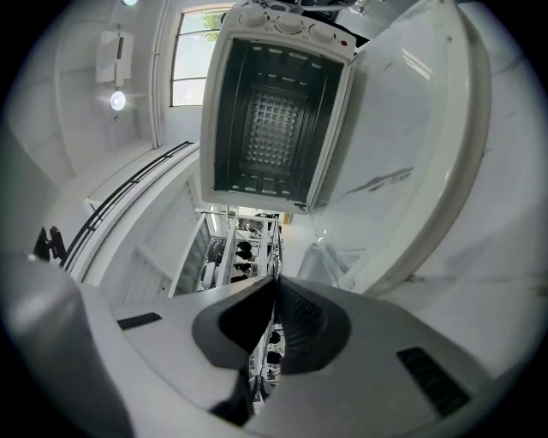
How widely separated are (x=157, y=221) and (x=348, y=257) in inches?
115.76

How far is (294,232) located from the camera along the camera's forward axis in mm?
469

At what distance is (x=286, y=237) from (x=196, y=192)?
342.3 centimetres

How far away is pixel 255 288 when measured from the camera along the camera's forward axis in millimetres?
81

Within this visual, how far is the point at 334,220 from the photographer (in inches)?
9.31

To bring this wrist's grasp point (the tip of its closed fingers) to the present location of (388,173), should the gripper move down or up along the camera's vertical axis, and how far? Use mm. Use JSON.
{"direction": "up", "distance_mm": 104}

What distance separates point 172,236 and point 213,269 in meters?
2.15

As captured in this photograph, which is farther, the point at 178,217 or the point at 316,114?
the point at 178,217

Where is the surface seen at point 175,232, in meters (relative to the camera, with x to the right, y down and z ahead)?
(-2.403, 0.418, 2.640)

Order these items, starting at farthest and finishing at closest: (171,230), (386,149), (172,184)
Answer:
(171,230) → (172,184) → (386,149)

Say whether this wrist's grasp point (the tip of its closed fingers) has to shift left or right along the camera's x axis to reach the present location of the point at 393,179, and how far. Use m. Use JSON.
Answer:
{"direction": "right", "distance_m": 0.144}

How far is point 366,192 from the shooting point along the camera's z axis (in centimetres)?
16.4

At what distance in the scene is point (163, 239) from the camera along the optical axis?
2.17m

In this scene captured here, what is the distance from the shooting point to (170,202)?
2.30 metres

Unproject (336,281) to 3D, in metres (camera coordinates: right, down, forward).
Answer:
(0.104, 0.117, 0.200)

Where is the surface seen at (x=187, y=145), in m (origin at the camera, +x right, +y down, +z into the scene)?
(-2.969, -2.325, 3.507)

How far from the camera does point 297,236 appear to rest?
43.4cm

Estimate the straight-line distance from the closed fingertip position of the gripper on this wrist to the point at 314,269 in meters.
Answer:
0.21

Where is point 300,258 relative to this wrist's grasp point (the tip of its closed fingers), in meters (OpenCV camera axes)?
(0.079, 0.081, 0.272)

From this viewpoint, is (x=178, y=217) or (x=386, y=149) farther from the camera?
(x=178, y=217)

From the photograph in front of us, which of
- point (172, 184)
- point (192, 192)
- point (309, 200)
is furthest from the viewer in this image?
point (192, 192)

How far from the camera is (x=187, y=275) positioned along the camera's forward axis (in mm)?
1292

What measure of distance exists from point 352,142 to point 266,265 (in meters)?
1.42

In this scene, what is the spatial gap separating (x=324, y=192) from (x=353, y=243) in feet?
0.48

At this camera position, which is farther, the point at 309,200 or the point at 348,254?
the point at 309,200

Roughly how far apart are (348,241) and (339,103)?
0.26 metres

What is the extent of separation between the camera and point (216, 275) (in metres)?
1.21
